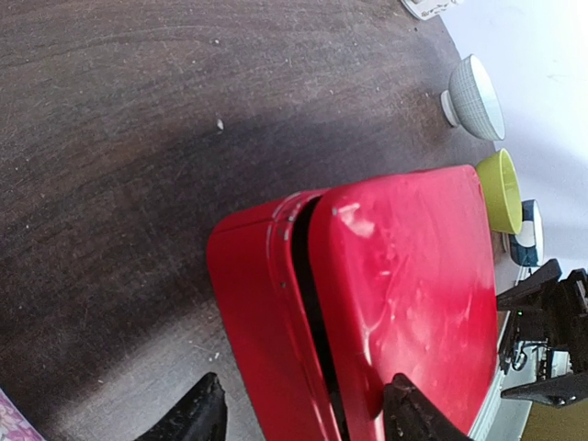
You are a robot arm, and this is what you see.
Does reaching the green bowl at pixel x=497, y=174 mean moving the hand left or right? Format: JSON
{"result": "right"}
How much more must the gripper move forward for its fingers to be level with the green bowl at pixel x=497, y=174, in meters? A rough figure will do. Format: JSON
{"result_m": 0.24}
